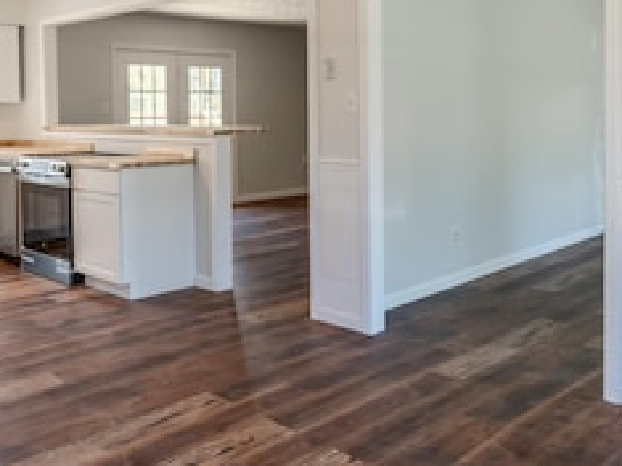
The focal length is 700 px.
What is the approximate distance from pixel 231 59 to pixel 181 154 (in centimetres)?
485

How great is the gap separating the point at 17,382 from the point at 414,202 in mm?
2506

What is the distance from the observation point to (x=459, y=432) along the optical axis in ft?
9.28

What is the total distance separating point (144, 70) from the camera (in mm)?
8418

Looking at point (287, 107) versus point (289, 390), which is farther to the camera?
point (287, 107)

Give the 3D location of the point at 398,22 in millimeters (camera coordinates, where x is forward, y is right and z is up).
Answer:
(4179, 519, 1298)

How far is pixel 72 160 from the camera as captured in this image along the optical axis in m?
4.78

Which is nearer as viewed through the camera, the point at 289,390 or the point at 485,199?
the point at 289,390

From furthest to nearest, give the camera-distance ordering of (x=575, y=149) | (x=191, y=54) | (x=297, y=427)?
(x=191, y=54), (x=575, y=149), (x=297, y=427)

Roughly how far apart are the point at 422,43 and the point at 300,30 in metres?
5.82

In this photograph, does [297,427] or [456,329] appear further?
[456,329]

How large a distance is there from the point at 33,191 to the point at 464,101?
3.22 metres

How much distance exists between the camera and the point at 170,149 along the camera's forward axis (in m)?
5.01

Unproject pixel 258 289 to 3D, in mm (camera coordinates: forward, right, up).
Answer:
(4839, -381, -352)

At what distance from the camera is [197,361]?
11.4 ft

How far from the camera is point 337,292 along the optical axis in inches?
160

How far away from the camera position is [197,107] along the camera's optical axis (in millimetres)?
9048

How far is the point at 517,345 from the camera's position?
378 centimetres

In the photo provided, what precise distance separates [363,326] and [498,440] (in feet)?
4.15

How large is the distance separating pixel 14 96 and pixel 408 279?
416cm

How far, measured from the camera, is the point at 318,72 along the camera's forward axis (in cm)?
390

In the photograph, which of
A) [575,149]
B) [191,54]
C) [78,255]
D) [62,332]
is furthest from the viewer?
[191,54]

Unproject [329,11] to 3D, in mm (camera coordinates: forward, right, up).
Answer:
(3784, 93, 1244)
